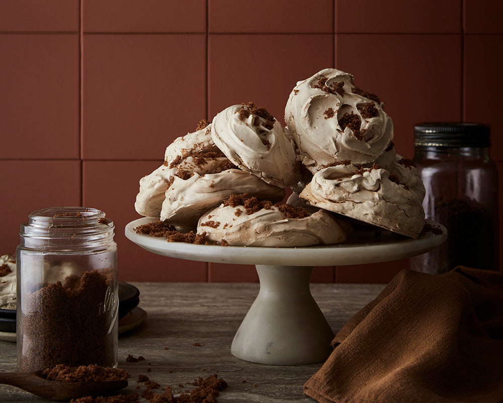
longest dimension the white meringue cookie at pixel (269, 228)
Report lengths in centimeters.
Answer: ~12.6 centimetres
Can the hand, opened 4 centimetres, get around the glass mason jar at pixel (67, 290)?
Answer: no
which is larger the black jar lid at pixel (451, 135) or the marble cake stand at pixel (288, 288)
Answer: the marble cake stand
I need to know which is larger in reality, the glass mason jar at pixel (67, 290) or the cake stand round top at pixel (296, 257).
Answer: the cake stand round top
